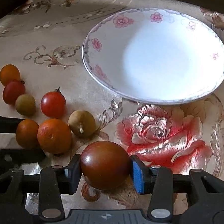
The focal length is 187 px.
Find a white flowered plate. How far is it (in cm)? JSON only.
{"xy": [96, 45], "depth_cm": 23.8}
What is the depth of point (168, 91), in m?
0.203
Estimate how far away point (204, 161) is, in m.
0.162
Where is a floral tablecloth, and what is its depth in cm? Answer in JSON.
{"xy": [169, 135], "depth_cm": 18.3}
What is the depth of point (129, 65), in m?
0.233
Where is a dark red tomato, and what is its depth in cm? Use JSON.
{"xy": [105, 164], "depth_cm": 12.1}
